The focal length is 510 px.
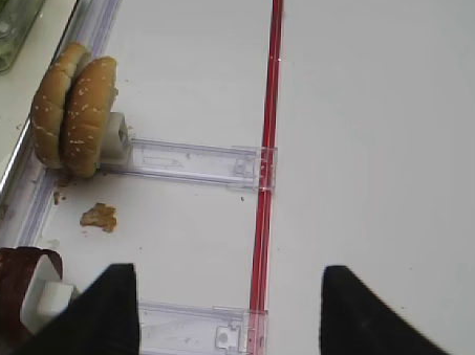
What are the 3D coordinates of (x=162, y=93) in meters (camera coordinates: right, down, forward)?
(-0.064, -0.072, 0.435)

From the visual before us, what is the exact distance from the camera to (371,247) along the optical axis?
1.204 ft

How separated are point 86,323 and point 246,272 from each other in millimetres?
266

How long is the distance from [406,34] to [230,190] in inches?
9.85

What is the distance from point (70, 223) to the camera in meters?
0.362

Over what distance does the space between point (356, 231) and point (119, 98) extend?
0.221 meters

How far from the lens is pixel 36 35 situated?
466mm

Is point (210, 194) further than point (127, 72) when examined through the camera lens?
No

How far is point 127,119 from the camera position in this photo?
1.371ft

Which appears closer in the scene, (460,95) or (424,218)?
(424,218)

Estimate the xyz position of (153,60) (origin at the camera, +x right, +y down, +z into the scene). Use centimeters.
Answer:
(-7.5, -10.5, 45.6)

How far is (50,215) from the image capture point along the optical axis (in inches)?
14.37

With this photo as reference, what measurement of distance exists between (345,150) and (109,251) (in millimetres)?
199

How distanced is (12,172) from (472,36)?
433 mm

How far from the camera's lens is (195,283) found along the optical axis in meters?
0.346

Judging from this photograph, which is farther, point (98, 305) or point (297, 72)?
point (297, 72)

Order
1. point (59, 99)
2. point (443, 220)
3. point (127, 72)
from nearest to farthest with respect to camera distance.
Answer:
point (59, 99) < point (443, 220) < point (127, 72)

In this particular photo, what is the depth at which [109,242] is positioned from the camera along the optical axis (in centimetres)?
35.7

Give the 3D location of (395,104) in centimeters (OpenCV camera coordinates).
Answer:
(13.6, -6.4, 44.5)

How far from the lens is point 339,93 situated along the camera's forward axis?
0.447 meters

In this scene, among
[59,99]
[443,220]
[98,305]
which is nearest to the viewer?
[98,305]

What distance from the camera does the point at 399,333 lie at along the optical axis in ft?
0.288

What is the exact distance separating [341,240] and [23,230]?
0.224 metres
